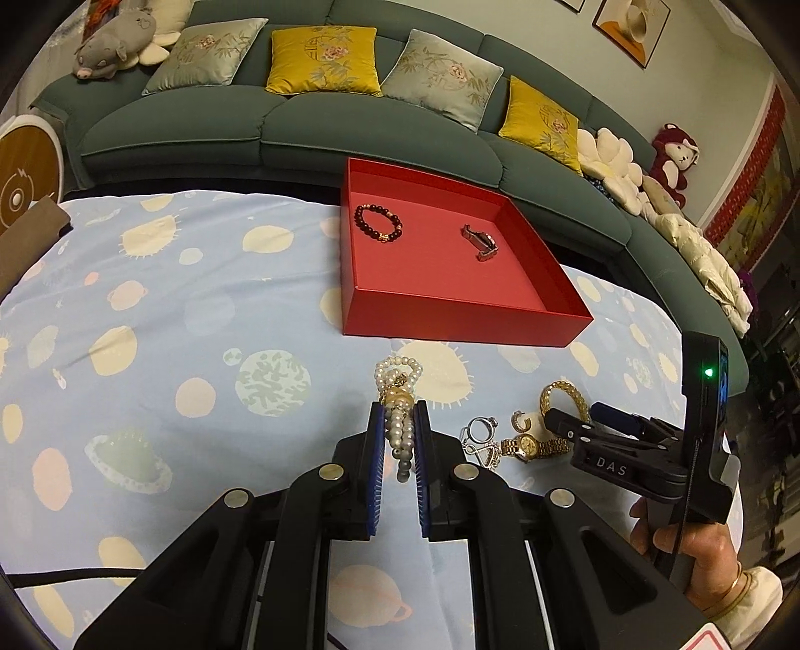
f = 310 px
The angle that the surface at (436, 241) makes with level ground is 0°.
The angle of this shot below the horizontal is 47°.
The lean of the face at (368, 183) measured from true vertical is 4°.
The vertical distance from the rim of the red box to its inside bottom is 47 mm.
